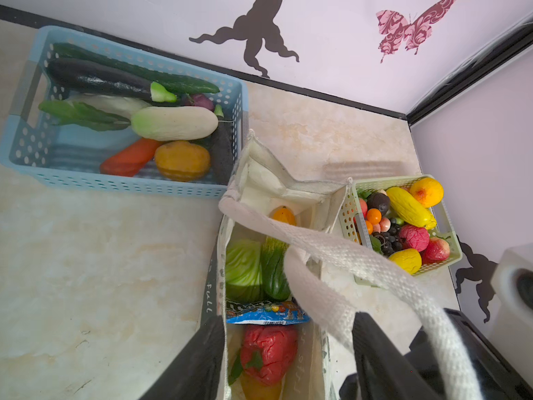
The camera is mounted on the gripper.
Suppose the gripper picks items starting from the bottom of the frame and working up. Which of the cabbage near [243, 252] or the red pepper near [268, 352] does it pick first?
the red pepper
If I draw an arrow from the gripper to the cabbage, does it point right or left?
left
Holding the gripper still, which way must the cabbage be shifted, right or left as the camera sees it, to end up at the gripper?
right
